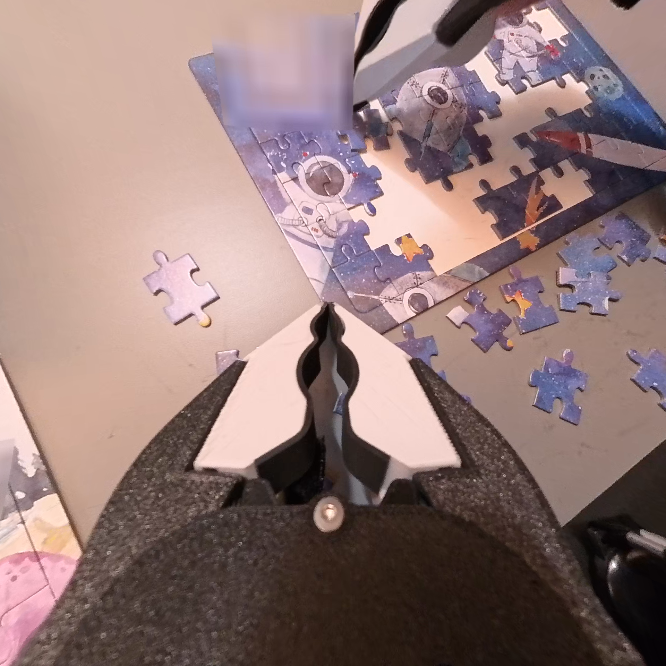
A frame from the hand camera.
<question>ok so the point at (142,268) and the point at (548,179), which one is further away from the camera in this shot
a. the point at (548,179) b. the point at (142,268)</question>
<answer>a</answer>
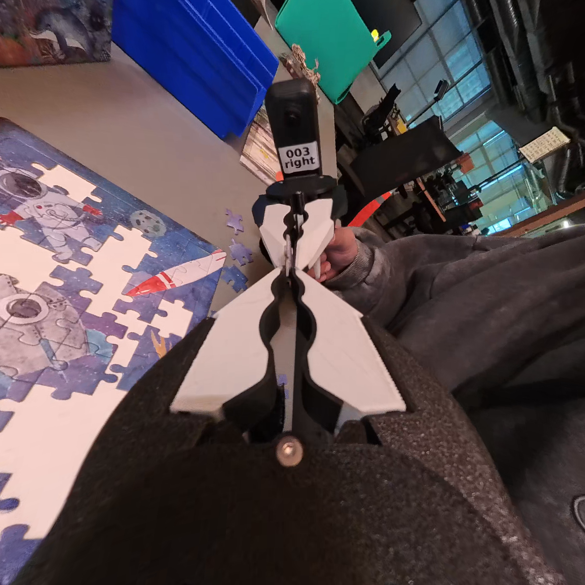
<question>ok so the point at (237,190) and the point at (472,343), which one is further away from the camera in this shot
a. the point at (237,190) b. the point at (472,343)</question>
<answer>a</answer>
